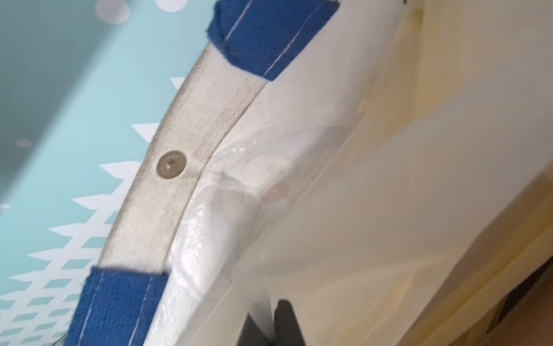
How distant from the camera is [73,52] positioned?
223 millimetres

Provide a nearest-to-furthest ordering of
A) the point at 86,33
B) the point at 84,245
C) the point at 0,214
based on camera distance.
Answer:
the point at 86,33 → the point at 0,214 → the point at 84,245

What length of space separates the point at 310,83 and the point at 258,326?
3.59 inches

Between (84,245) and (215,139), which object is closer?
(215,139)

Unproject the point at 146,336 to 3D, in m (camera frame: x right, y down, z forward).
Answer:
(-0.064, 0.074, 0.172)

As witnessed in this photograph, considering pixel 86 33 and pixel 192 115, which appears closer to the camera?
pixel 192 115

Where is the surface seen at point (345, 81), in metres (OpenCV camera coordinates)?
(0.030, -0.037, 0.143)

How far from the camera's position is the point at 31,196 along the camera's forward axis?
1.078ft

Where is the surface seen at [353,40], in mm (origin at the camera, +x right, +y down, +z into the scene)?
(30, -49, 129)

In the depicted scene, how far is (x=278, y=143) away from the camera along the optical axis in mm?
162

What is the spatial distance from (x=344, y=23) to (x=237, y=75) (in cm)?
4.6

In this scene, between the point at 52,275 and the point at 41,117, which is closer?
the point at 41,117

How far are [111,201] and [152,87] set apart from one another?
0.555 feet

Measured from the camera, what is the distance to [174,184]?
15.7 centimetres

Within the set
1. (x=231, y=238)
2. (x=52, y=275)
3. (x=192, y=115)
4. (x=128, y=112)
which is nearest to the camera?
(x=192, y=115)

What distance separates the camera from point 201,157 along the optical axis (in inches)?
6.06

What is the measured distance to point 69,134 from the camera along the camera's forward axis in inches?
11.06

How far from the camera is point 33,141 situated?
0.273m

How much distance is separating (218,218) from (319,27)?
100mm

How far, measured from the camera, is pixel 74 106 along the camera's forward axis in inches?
10.22

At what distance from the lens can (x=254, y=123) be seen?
0.151 metres

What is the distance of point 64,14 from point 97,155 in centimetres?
14.2
